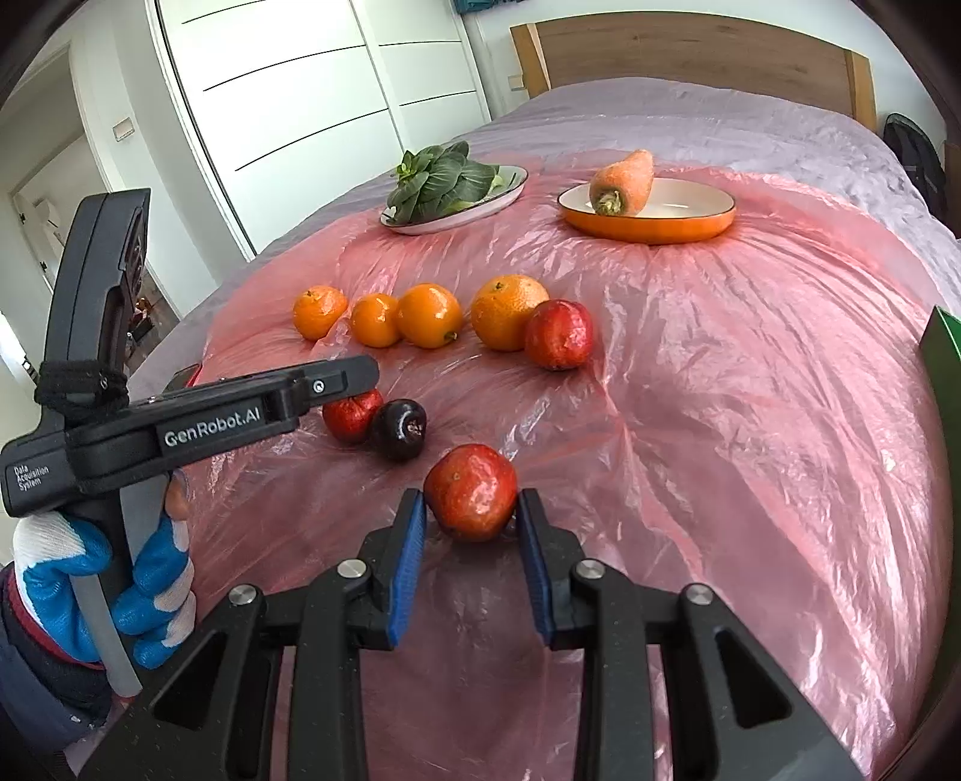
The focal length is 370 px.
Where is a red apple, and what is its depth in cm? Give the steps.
Location: (472, 493)
Opposite edges: (445, 532), (498, 452)
Size in pixels = √((498 - 445)² + (532 - 452)²) = 96 px
True size ≈ 3.1 cm
Depth = focal length · true size / size in pixels = 370 · 3.1 / 96 = 11.9 cm
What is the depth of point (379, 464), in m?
0.162
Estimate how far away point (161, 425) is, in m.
0.078
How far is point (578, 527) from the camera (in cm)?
11.0
